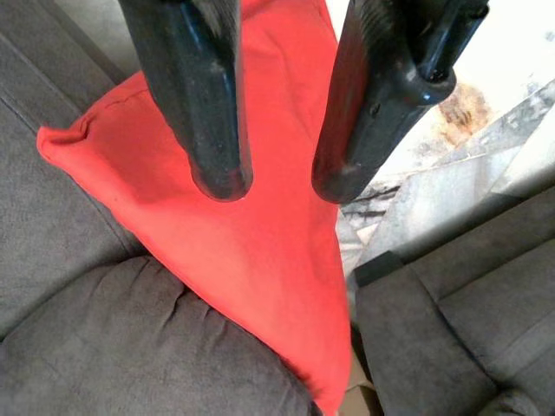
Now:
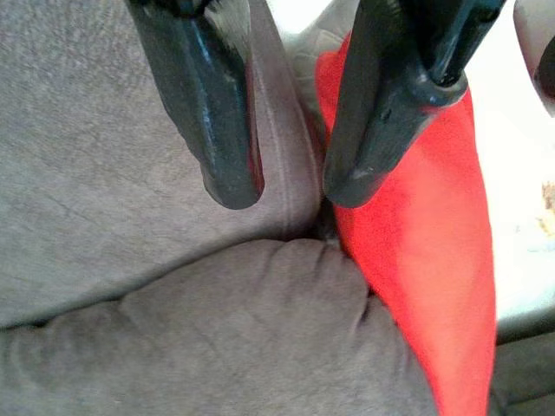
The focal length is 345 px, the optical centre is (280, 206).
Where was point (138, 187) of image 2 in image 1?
out of view
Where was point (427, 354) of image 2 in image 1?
[247, 324]
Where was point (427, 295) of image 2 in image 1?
[219, 287]
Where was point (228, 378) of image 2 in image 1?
[70, 389]
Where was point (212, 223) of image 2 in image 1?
[50, 268]
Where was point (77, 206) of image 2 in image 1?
out of view
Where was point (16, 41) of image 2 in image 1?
out of view
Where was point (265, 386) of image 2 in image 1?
[96, 388]
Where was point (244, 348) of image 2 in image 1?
[77, 365]
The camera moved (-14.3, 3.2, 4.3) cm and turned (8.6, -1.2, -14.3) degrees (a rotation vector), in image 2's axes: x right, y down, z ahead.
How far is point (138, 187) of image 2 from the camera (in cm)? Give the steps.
Match in image 1: out of view, so can't triangulate
Depth ~ 19.7 cm
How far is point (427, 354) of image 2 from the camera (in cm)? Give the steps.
Match in image 1: (247, 324)
Lens distortion: small
Corrected for the turn = (247, 324) rotated by (-8.6, 1.2, 14.3) degrees = (216, 372)
Disparity in x = 216 - 427 = -211 px
Pixels from centre = 216 - 280 = -64 px
Depth = (focal length * move right - pixels from centre * move ahead) / disparity = (345 * (-14.3) - (-64) * 4.3) / (-211) = (-4933.5 - (-275.2)) / (-211) = -4658.3 / (-211) = 22.1 cm
